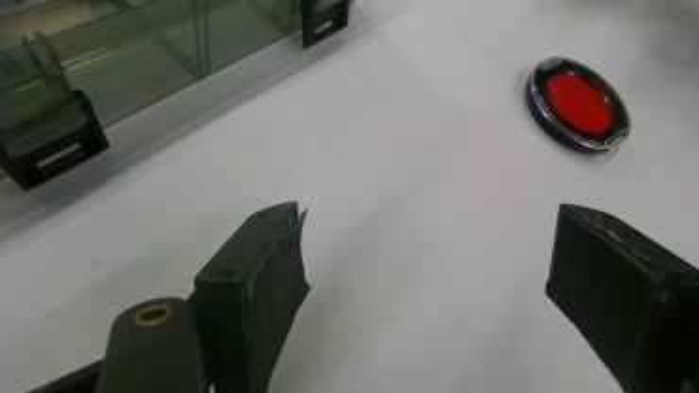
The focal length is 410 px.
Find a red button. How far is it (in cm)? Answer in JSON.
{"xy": [579, 102], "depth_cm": 22.2}
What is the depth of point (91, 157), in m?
0.133
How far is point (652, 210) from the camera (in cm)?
21.4
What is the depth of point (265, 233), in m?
0.085
